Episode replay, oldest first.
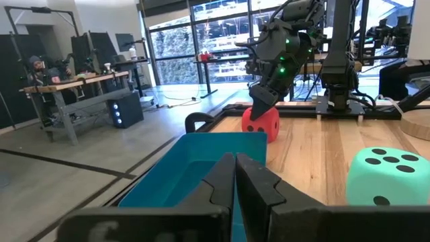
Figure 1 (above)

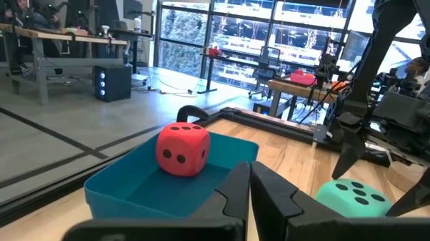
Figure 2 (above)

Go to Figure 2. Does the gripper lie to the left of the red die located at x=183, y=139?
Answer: no
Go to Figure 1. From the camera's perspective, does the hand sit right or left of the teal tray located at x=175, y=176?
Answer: right
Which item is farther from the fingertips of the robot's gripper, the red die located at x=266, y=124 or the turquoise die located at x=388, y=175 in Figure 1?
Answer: red die
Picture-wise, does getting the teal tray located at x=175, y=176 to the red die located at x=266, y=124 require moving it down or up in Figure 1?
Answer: up
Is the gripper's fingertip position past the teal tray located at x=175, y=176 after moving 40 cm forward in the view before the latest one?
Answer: yes
